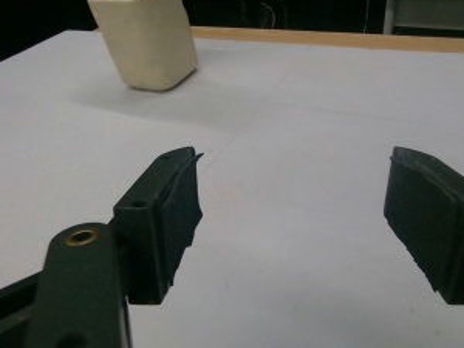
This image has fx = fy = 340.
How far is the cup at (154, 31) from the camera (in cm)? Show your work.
Physical span ≈ 9.7 cm
Edge pixels: (110, 51), (188, 17)
Span in the image = √((188 − 110)² + (51 − 17)²) = 85 px
Depth = focal length × physical span / span in the image = 340 × 9.7 / 85 = 38.8 cm
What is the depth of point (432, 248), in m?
0.081
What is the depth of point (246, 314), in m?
0.187
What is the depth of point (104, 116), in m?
0.377
